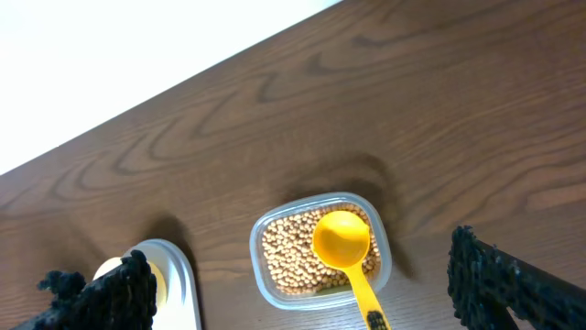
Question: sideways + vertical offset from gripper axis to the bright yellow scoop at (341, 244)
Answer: right 5.8 centimeters; down 15.8 centimeters

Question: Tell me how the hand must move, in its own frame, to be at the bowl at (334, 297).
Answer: right 4.8 centimeters; down 19.7 centimeters; forward 16.3 centimeters

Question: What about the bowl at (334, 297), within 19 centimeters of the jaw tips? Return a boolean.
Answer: false

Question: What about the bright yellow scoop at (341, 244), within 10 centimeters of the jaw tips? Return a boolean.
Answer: false

